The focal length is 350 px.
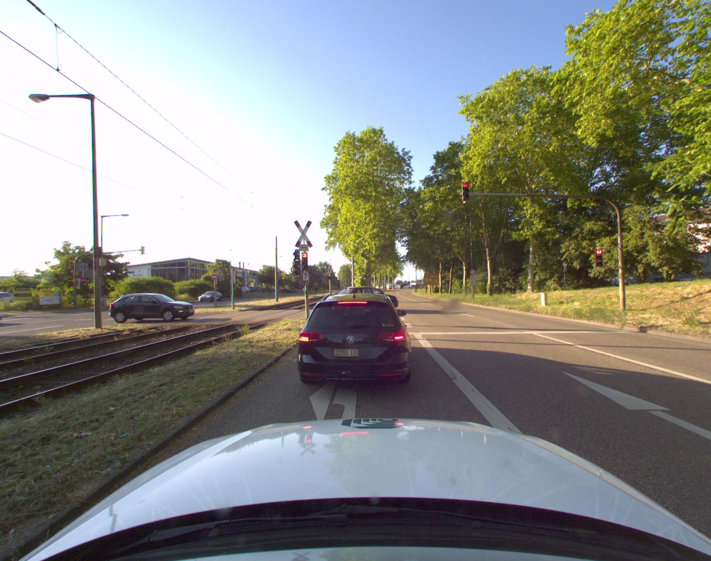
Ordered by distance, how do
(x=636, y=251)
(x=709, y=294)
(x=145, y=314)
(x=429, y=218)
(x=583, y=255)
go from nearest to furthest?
(x=709, y=294)
(x=145, y=314)
(x=636, y=251)
(x=583, y=255)
(x=429, y=218)

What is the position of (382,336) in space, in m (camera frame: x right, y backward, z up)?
(0.39, -4.86, -0.78)

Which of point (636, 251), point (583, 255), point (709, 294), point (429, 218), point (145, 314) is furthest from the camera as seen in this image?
point (429, 218)

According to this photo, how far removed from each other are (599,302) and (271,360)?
60.0ft

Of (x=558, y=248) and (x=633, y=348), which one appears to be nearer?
(x=633, y=348)

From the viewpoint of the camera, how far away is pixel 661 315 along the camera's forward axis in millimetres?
12670

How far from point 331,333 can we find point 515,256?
5017 cm

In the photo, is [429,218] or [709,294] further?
[429,218]

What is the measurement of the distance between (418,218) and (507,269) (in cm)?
1504

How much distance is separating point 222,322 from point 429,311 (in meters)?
12.3

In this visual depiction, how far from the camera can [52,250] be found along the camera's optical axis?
39166mm

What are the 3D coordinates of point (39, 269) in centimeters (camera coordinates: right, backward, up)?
(-3278, -3697, 111)

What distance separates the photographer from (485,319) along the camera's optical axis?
16305 millimetres

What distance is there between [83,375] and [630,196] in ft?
110

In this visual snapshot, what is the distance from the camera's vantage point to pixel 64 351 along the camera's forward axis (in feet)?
34.7

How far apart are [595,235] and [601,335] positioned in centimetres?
2148

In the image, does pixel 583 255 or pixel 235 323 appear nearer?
pixel 235 323

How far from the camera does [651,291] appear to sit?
16.3 m

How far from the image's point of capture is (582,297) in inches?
798

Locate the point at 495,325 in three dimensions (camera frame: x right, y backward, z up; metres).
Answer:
(5.65, -13.74, -1.79)

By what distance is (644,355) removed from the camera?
7.38 meters

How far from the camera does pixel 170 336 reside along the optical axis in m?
13.2

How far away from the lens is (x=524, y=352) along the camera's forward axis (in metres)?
7.99
